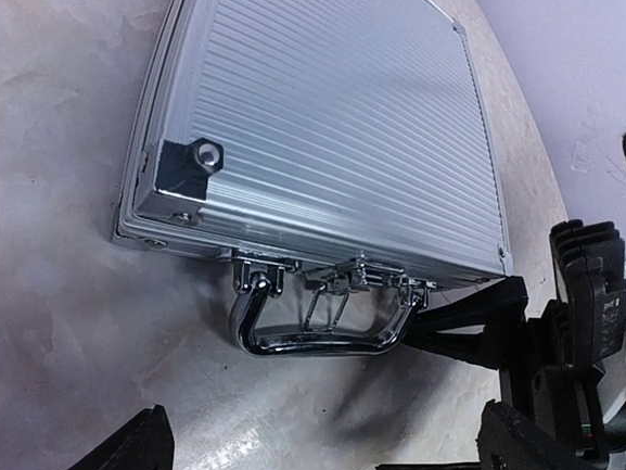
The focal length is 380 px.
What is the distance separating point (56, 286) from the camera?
118 mm

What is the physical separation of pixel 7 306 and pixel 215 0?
13.5cm

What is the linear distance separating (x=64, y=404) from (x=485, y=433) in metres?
0.139

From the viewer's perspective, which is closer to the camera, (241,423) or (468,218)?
(241,423)

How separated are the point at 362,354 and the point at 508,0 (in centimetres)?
74.1

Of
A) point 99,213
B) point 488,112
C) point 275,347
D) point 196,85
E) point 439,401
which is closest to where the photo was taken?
point 196,85

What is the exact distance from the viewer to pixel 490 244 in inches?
7.87

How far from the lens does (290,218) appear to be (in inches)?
4.82

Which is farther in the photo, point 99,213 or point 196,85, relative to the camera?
point 99,213

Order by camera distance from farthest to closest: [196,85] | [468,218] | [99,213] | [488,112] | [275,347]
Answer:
[488,112] → [468,218] → [275,347] → [99,213] → [196,85]

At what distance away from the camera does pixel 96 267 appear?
129 mm

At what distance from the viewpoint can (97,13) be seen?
14.6 cm

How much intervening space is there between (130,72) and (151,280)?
3.80 inches

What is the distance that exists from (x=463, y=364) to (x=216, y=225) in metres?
0.228

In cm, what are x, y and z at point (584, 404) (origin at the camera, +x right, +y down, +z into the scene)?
(12.0, 7.5, 12.8)

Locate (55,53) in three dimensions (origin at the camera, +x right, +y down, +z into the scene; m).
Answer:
(-0.115, -0.081, 0.131)

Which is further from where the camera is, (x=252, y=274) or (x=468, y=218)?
(x=468, y=218)

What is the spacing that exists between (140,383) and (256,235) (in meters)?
0.074

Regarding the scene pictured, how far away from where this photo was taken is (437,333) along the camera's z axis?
0.678 feet

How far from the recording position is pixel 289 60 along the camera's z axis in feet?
0.451

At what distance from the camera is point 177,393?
0.450 feet

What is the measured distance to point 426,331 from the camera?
0.205m

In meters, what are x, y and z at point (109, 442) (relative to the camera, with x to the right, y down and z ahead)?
(-0.047, 0.047, 0.071)
